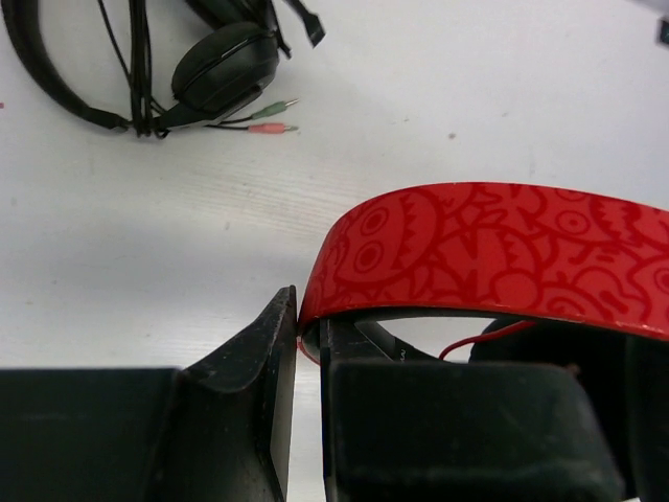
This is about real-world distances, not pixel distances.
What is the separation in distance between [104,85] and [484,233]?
14.01 inches

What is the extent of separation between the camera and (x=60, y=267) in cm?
33.7

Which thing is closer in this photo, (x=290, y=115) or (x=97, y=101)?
(x=97, y=101)

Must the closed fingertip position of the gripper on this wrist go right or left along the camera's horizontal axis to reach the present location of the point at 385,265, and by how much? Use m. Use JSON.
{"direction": "right", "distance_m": 0.019}

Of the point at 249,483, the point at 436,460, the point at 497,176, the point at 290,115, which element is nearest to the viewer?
the point at 436,460

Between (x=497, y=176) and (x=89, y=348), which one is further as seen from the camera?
(x=497, y=176)

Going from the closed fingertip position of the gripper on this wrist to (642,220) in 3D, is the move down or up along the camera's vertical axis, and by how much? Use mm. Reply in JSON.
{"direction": "up", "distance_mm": 24}

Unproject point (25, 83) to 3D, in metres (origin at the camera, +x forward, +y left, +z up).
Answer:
(0.321, 0.238, 0.136)

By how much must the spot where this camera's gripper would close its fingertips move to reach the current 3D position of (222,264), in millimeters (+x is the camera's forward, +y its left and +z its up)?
(227, 90, 8)

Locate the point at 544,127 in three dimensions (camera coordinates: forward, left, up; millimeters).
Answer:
(472, -253, 148)

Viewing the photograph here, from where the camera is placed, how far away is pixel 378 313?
0.109 meters

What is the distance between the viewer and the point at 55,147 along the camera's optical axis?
1.083ft

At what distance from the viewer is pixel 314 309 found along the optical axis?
115 mm

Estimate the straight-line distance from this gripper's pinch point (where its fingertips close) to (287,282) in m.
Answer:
0.249

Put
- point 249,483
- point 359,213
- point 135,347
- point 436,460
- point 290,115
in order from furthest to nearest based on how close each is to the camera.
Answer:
point 290,115, point 135,347, point 359,213, point 249,483, point 436,460

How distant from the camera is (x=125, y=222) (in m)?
0.350

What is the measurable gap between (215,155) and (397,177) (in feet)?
0.594

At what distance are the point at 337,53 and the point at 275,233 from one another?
183 millimetres

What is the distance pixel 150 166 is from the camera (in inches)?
13.86

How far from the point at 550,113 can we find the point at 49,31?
50.3cm

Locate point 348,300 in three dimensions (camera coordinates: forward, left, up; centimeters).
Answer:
(10.3, -0.6, -1.1)

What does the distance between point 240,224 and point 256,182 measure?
4.1cm

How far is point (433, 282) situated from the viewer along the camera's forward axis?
0.090 meters

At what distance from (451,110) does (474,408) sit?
1.483 feet

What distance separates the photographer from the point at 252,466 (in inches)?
2.59

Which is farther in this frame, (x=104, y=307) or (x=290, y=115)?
(x=290, y=115)

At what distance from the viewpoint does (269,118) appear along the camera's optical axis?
37.8 centimetres
